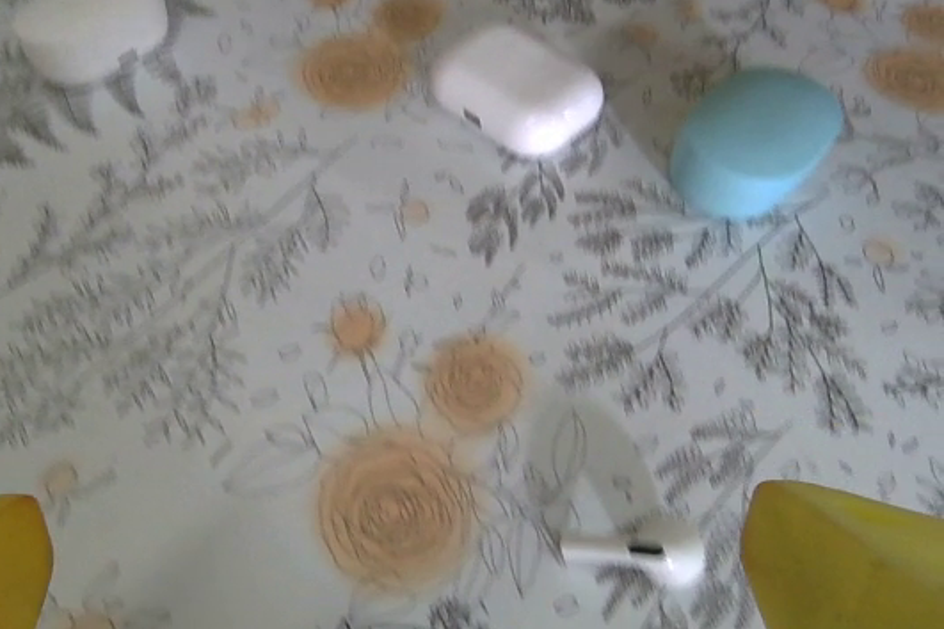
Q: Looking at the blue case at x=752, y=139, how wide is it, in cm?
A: About 4.1 cm.
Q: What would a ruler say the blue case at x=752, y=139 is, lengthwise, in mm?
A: About 58 mm.
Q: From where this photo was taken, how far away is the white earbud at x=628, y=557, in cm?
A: About 15.8 cm.
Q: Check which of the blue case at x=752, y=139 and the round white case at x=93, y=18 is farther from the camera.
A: The round white case.
